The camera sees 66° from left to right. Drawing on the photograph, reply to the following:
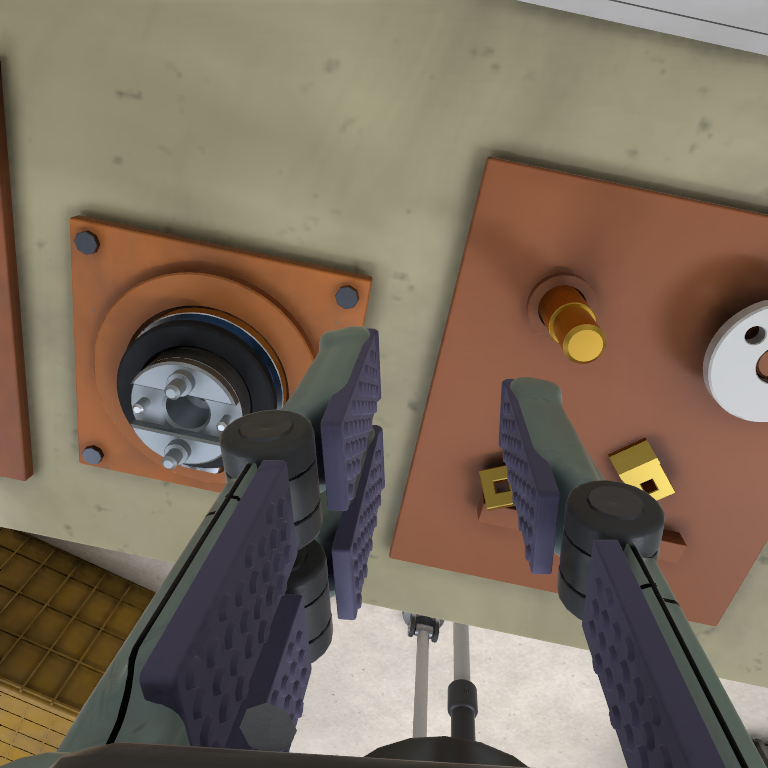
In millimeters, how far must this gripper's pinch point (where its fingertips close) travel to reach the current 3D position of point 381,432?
22

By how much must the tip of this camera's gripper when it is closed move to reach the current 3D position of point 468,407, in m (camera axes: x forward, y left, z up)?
(0.083, -0.018, 0.006)

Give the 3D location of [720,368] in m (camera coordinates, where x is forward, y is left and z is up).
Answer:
(0.182, -0.104, 0.005)

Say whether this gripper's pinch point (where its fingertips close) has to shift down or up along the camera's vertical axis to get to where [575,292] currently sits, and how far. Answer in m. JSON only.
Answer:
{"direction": "up", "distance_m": 0.043}

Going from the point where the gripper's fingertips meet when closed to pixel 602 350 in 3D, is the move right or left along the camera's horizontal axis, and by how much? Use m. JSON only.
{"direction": "right", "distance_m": 0.047}

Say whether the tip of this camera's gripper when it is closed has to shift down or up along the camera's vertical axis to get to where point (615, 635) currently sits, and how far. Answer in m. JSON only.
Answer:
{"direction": "down", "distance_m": 0.019}

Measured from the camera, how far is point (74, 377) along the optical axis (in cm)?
23.1

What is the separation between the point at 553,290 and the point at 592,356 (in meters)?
0.036

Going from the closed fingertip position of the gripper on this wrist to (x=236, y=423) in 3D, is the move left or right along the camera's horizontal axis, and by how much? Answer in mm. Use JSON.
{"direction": "left", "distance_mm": 37}

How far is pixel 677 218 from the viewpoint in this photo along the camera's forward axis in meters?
0.181

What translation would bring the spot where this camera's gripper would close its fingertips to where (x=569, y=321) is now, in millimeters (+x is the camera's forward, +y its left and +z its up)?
(35, -40, 32)

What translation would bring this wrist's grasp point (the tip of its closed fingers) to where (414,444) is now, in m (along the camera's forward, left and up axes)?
(0.098, 0.001, -0.009)

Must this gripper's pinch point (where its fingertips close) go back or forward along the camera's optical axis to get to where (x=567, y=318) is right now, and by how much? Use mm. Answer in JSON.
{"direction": "forward", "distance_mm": 37}

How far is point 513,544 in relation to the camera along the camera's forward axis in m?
0.238

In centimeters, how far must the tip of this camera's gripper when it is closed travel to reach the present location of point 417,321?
8.6

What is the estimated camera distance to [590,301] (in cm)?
19.0

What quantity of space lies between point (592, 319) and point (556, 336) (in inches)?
0.45

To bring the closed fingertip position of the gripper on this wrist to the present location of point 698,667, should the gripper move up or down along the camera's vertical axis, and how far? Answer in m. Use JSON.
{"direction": "down", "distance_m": 0.018}

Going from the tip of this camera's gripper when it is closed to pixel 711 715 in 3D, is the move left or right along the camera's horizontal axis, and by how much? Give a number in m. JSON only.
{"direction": "right", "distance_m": 0.022}
